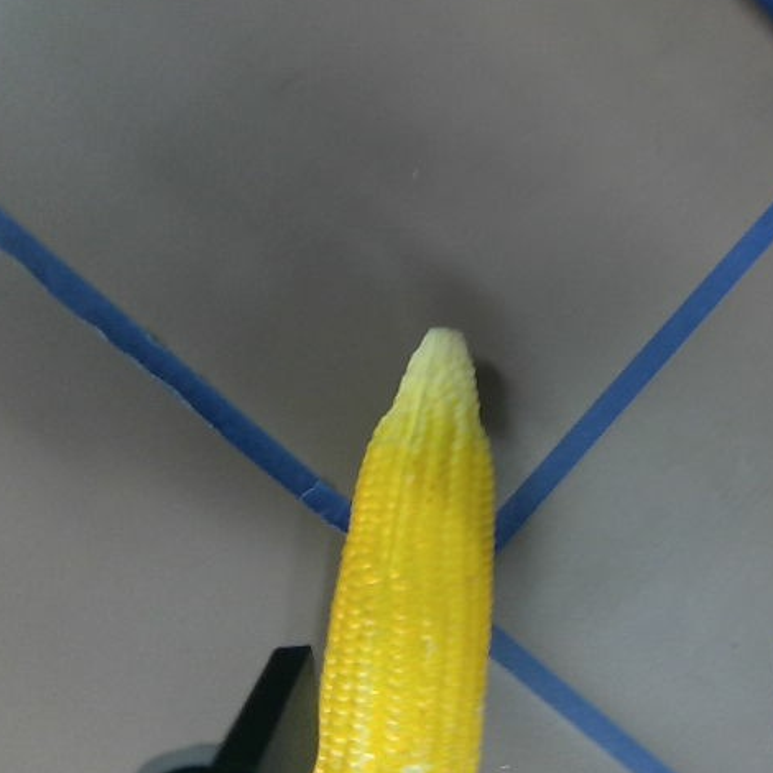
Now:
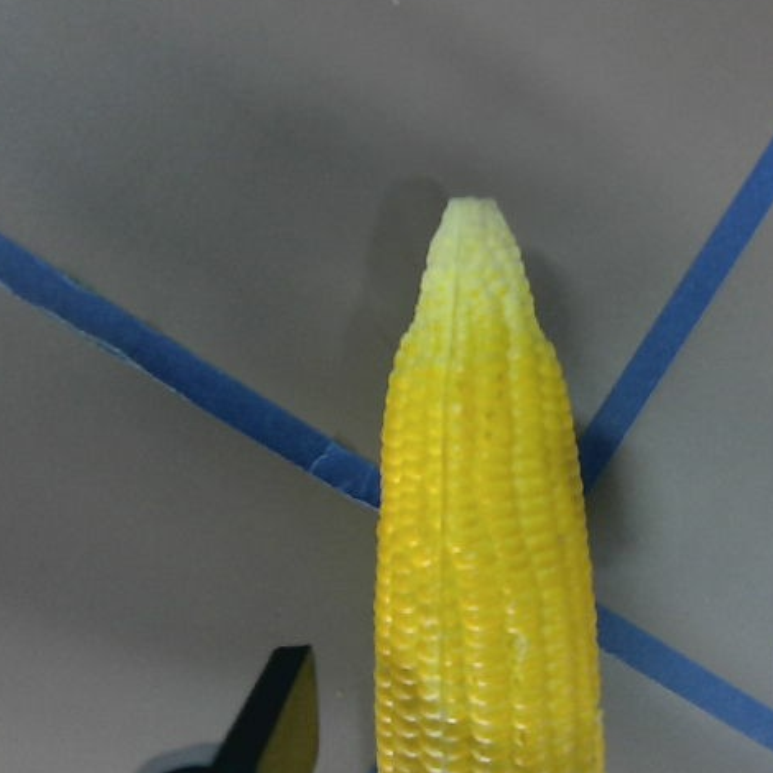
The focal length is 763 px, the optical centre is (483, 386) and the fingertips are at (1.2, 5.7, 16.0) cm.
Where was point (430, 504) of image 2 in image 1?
[382, 541]
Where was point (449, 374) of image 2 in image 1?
[409, 453]
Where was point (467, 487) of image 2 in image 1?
[409, 534]
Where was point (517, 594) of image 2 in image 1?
[432, 612]
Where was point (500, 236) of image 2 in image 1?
[461, 359]
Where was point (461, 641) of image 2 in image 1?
[388, 639]
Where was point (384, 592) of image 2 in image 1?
[340, 597]
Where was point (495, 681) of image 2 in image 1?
[408, 670]
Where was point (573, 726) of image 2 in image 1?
[458, 710]
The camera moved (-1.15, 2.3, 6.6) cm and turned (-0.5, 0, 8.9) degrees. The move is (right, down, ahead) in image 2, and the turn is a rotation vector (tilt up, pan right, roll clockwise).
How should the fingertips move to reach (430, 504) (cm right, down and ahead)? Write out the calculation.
Match in image 1: (382, 541)
Lens distortion: small
With the camera's turn undone = (382, 541) rotated by (0.5, 0, -8.9) degrees = (407, 548)
Disparity in y = 548 − 504 = 44 px
Pixels from centre = 548 − 386 = 162 px
Depth = (focal length × move down − pixels from centre × move ahead) / disparity = (763 × 2.3 − 162 × 6.6) / 44 = (1754.9 − 1069.2) / 44 = 685.7 / 44 = 15.6 cm
Right of the camera = (x − centre x) × depth / focal length = (430 − 483) × 15.6 / 763 = -1.1 cm
Down from the camera = (y − centre y) × depth / focal length = (504 − 386) × 15.6 / 763 = 2.4 cm
From the fingertips = (right, down, depth) − fingertips = (-1.1, 2.4, 15.6) − (1.2, 5.7, 16.0) = (-2.3, -3.3, -0.4) cm
Between the fingers? no
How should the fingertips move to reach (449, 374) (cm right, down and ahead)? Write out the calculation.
Match in image 1: (409, 453)
Lens distortion: small
With the camera's turn undone = (409, 453) rotated by (0.5, 0, -8.9) degrees = (420, 457)
Disparity in y = 457 − 374 = 83 px
Pixels from centre = 457 − 386 = 71 px
Depth = (focal length × move down − pixels from centre × move ahead) / disparity = (763 × 2.3 − 71 × 6.6) / 83 = (1754.9 − 468.6) / 83 = 1286.3 / 83 = 15.5 cm
Right of the camera = (x − centre x) × depth / focal length = (449 − 483) × 15.5 / 763 = -0.7 cm
Down from the camera = (y − centre y) × depth / focal length = (374 − 386) × 15.5 / 763 = -0.2 cm
From the fingertips = (right, down, depth) − fingertips = (-0.7, -0.2, 15.5) − (1.2, 5.7, 16.0) = (-1.9, -5.9, -0.5) cm
Between the fingers? no
